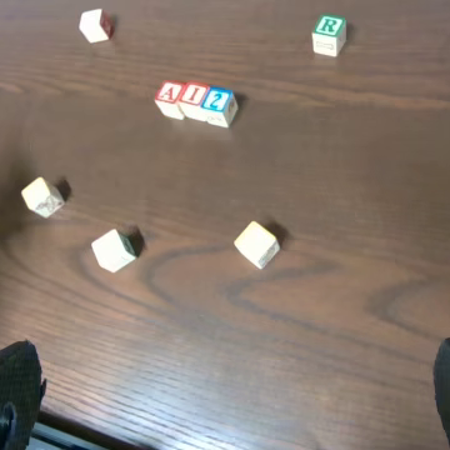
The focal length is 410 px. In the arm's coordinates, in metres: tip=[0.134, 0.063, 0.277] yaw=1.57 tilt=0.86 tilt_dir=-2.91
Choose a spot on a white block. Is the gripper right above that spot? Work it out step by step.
White block: at (41, 195)
Spot straight below the gripper: (318, 387)
Gap right in the image ≈ -0.297 m
Gap up in the image ≈ 0.206 m
Image right, in the arm's axes = (cos(yaw), sin(yaw)) = (cos(1.57), sin(1.57)) = (0.001, 1.000)
Image up, in the arm's axes = (-sin(yaw), cos(yaw)) = (-1.000, 0.001)
Move = gap right × image right + gap up × image up = -0.297 × (0.001, 1.000) + 0.206 × (-1.000, 0.001) = (-0.206, -0.297) m
Target = tip + move = (0.134, 0.063) + (-0.206, -0.297) = (-0.072, -0.234) m
Distance to move = √((-0.206)² + (-0.297)²) = 0.361 m
Lined up (within 0.02 m)? 0.361 ≥ 0.02, so no
